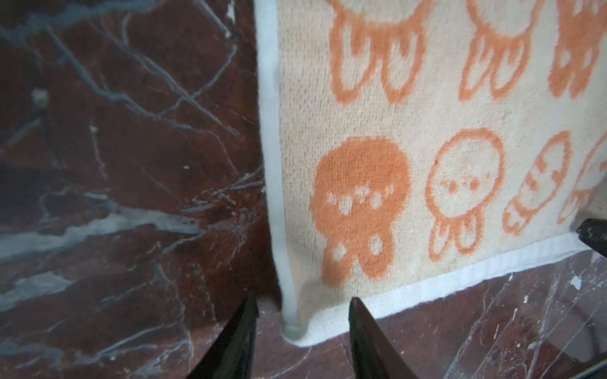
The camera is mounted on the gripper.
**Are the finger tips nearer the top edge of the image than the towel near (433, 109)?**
no

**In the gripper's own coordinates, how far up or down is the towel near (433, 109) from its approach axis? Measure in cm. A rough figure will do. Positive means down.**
-7

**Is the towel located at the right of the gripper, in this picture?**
yes

